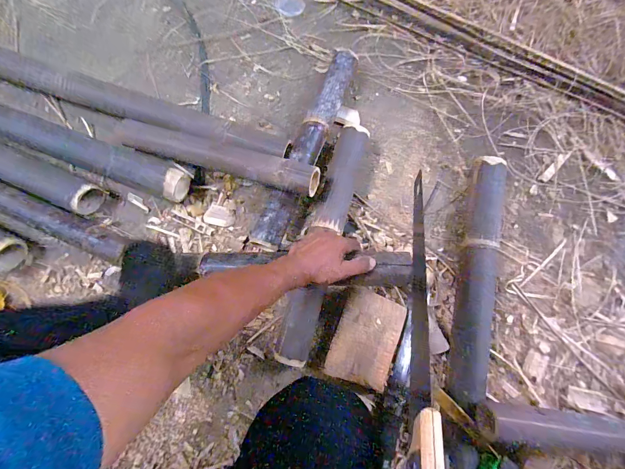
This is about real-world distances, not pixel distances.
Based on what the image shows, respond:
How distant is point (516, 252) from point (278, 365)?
1.807 ft

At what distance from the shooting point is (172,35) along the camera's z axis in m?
0.771

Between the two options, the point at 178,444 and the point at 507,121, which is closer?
the point at 178,444

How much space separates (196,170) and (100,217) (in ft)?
0.714

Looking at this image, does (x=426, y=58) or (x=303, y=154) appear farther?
(x=426, y=58)

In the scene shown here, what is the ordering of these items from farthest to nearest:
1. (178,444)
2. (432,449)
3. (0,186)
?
(0,186)
(178,444)
(432,449)

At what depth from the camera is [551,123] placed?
0.727 m

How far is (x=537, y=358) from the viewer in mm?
621

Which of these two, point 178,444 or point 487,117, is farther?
point 487,117

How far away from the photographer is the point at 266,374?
1.980ft

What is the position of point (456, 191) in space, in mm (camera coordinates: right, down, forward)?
(318, -95, 700)

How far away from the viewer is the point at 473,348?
596 millimetres

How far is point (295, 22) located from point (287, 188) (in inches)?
18.54

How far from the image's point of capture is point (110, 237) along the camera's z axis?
0.661m

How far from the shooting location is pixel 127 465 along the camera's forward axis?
543mm

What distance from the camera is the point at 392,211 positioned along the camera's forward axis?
0.685 meters

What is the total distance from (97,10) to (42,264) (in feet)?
2.054

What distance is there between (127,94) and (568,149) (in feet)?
3.299

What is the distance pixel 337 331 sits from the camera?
1.925ft

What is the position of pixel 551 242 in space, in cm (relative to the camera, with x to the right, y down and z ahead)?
(51.8, 1.8, 68.6)

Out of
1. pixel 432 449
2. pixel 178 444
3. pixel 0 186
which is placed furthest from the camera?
pixel 0 186

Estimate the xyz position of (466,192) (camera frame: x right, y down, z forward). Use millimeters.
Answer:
(328, -90, 673)

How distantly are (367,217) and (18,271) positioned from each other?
2.344 ft
